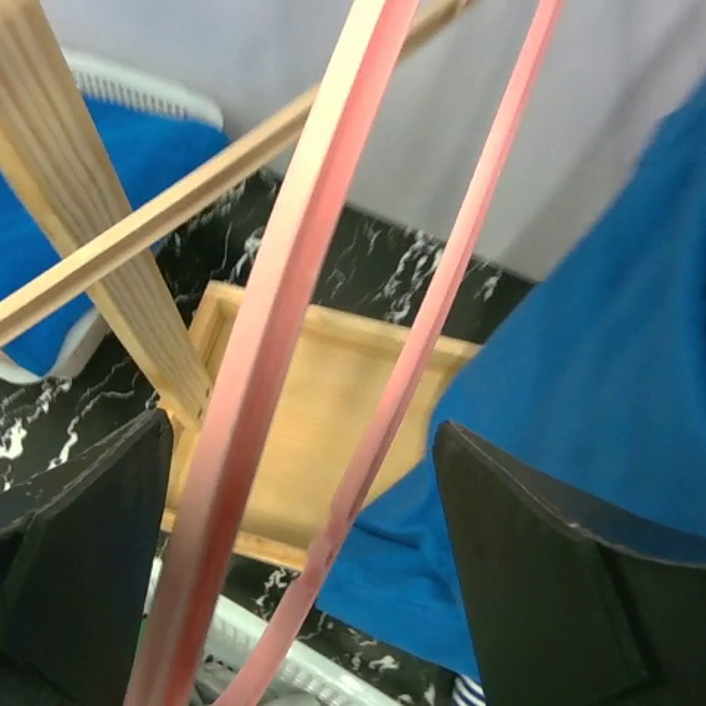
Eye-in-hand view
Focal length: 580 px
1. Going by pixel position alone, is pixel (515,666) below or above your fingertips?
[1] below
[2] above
[1] below
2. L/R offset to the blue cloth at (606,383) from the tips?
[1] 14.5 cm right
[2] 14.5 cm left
[1] 14.5 cm right
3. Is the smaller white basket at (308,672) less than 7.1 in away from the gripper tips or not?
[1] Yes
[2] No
[2] No
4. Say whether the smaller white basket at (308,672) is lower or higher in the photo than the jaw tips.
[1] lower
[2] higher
[1] lower
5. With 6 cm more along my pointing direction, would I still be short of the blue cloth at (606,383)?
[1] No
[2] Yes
[2] Yes
